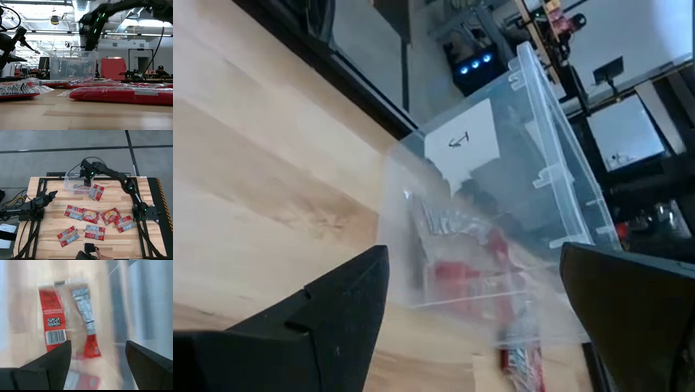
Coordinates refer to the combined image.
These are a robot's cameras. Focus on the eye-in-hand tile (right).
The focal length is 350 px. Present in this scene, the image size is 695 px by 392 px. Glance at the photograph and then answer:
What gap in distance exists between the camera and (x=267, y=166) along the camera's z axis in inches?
8.49

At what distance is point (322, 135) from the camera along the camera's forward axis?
0.268 meters

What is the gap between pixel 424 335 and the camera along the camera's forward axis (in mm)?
281

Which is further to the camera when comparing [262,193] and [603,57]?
[603,57]

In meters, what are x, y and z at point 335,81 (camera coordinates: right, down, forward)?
(-0.083, -0.096, 0.301)

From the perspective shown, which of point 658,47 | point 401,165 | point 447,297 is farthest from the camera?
point 658,47

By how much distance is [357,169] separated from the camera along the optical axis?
0.289m

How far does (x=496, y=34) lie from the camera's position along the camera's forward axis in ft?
9.658

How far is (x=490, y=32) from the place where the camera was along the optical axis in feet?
9.716

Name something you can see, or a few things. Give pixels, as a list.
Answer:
- basket [526,196]

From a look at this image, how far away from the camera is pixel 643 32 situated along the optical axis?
3.575 meters

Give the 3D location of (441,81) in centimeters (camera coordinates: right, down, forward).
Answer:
(6.3, -86.3, 268.4)

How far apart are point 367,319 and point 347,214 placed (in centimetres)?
18.0

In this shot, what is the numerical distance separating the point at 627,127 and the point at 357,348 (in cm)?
400.8

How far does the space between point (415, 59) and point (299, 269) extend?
238.7 centimetres

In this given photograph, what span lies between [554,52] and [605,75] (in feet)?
2.144

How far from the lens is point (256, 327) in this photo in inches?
2.41

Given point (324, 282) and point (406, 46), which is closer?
point (324, 282)
